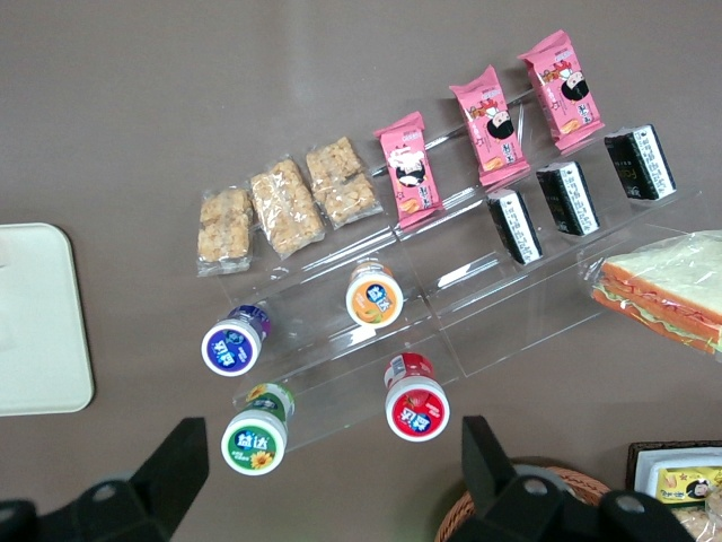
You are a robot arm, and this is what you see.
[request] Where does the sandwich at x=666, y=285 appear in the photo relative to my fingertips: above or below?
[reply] The sandwich at x=666, y=285 appears above the fingertips in the photo.
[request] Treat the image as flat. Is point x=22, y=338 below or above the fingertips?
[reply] Point x=22, y=338 appears above the fingertips in the image.
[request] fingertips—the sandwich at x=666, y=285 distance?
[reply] Around 34.5 cm to the sandwich at x=666, y=285.
